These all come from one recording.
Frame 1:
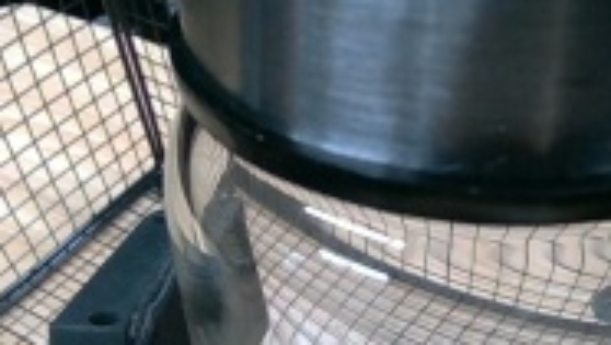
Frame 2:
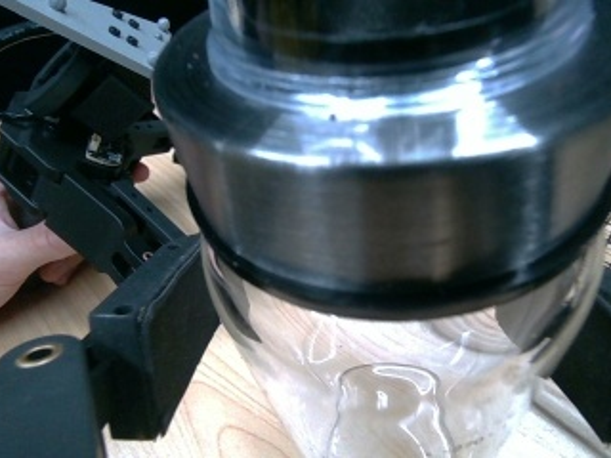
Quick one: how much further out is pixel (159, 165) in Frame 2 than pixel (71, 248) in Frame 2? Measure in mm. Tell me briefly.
Something like 129 mm.
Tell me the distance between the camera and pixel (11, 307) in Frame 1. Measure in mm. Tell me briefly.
363 mm, roughly.
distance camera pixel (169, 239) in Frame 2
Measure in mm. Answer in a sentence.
Its depth is about 185 mm.
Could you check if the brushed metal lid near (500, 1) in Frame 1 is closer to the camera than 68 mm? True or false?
true
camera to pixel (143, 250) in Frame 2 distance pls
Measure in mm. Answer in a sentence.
The depth is 176 mm.
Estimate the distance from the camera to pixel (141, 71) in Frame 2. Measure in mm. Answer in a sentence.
Its depth is about 162 mm.
